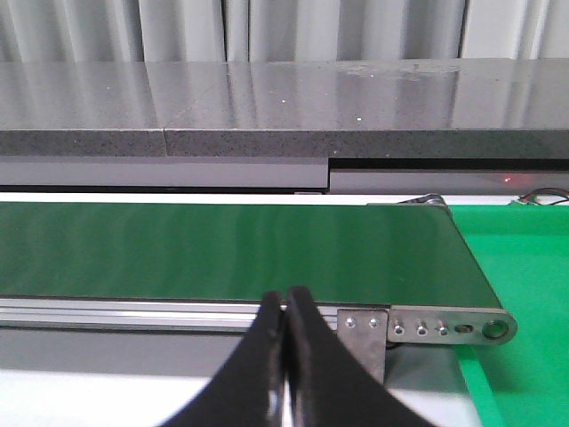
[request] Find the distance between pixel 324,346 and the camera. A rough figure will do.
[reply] 8 cm
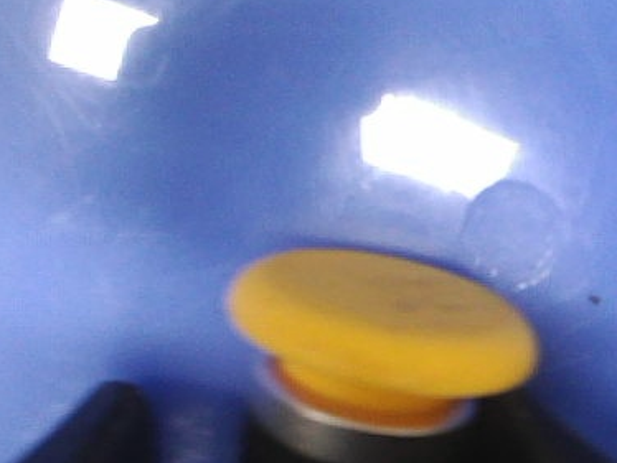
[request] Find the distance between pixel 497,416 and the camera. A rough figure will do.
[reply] 11 cm
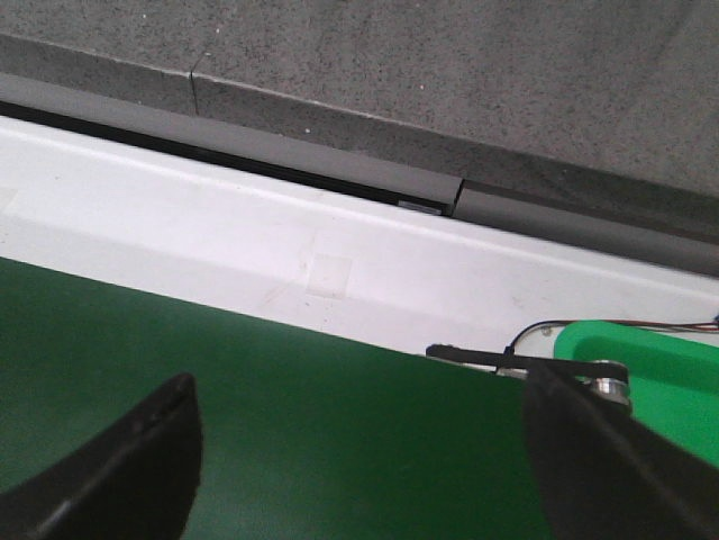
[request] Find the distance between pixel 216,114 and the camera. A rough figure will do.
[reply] 43 cm
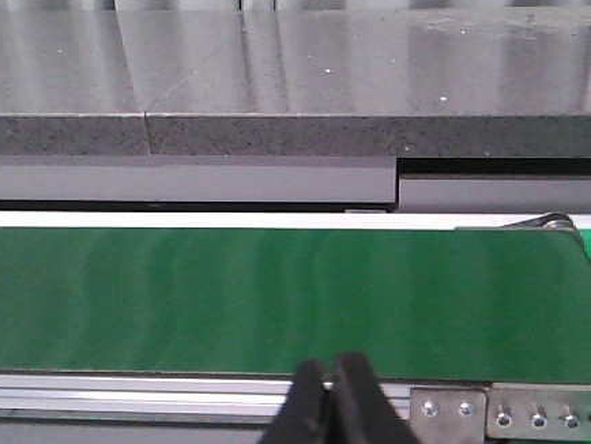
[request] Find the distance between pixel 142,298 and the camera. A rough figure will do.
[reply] 36 cm
